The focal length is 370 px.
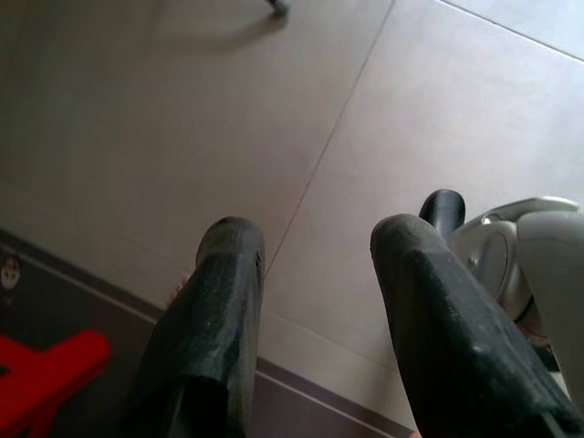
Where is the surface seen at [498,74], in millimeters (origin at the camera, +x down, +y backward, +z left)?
(-234, -592, -327)

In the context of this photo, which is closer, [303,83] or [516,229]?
[516,229]

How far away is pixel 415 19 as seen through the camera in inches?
23.43

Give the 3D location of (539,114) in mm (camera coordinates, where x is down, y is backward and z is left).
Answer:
(-169, -591, -393)

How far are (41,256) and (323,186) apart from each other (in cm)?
60.8

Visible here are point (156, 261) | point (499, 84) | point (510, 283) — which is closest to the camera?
point (510, 283)

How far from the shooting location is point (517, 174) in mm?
602

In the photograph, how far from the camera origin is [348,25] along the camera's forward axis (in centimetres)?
60.5

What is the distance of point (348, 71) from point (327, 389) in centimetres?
56.4

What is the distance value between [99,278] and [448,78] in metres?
0.740

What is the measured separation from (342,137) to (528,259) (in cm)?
42.5

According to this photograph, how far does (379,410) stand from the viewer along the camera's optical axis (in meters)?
0.673

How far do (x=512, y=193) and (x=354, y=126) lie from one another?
0.926 feet

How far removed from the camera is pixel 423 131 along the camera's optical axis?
610mm

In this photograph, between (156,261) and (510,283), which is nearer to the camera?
(510,283)

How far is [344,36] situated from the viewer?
60.8 cm

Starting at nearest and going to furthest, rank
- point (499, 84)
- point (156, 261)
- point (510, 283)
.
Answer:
point (510, 283)
point (499, 84)
point (156, 261)

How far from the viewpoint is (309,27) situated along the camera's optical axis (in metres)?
0.612

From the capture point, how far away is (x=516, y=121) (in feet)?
1.953

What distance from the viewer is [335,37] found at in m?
0.610

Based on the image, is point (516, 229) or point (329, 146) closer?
point (516, 229)

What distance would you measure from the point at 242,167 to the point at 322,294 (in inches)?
10.51

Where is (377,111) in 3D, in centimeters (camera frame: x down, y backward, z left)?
(-18.0, -61.5, -13.6)
